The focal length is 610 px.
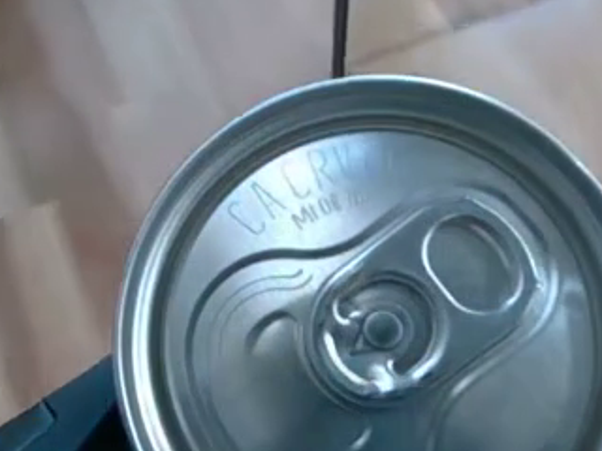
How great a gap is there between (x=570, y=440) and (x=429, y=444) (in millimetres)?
15

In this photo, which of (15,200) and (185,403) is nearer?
(185,403)

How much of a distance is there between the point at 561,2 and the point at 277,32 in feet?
0.552

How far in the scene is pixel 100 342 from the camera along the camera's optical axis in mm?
292

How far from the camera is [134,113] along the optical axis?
1.169ft

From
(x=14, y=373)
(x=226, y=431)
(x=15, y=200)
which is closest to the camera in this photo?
(x=226, y=431)

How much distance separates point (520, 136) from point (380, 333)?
2.9 centimetres

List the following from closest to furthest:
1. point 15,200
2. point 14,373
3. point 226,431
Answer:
1. point 226,431
2. point 14,373
3. point 15,200

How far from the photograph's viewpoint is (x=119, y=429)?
0.072 metres

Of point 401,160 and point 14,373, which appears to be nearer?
point 401,160

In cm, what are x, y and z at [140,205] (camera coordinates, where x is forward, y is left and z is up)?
(32.8, 8.6, 1.0)

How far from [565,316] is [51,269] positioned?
0.288m

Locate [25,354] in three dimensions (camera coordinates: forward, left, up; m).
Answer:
(0.288, 0.130, -0.061)

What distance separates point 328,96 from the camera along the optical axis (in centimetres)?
7.5

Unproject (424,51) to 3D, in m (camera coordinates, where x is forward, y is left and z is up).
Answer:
(0.324, -0.065, 0.092)

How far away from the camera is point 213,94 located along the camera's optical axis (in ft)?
1.194

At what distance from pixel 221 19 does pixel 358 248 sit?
0.355m

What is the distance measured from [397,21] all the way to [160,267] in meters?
0.365

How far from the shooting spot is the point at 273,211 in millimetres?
70

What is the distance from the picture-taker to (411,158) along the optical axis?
73 mm

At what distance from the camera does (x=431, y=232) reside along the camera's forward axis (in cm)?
6.9

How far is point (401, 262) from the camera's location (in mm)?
68
